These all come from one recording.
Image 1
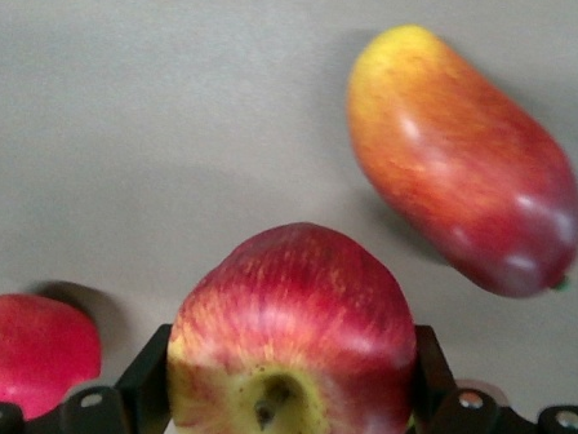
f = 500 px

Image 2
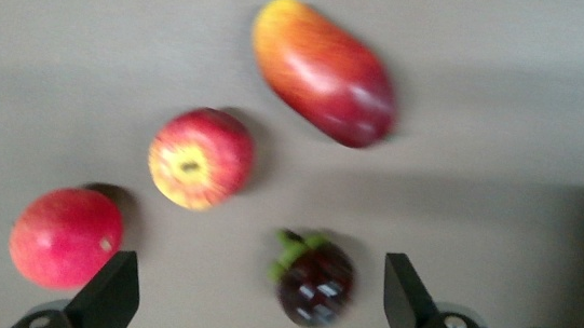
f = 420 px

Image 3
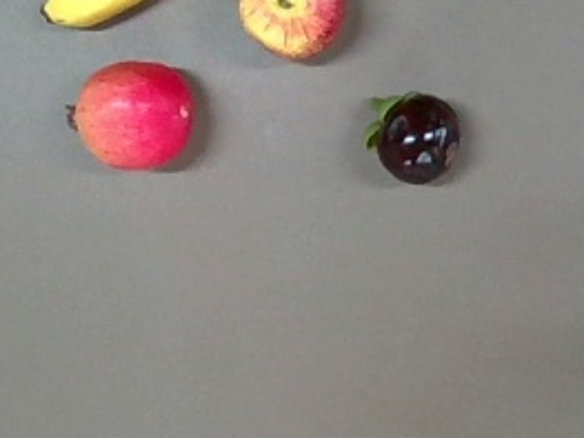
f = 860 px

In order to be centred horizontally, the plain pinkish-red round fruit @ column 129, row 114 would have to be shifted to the right.
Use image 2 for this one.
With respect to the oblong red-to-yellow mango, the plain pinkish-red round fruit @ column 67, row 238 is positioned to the left in the frame.
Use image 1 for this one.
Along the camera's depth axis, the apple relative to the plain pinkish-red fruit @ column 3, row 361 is closer.
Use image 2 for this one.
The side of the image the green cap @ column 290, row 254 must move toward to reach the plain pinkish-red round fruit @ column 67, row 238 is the left.
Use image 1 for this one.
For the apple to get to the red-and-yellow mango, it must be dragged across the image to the right.
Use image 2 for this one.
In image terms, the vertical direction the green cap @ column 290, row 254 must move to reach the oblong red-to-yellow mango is up.
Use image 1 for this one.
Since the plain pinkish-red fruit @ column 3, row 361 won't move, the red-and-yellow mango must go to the left in the image to meet it.
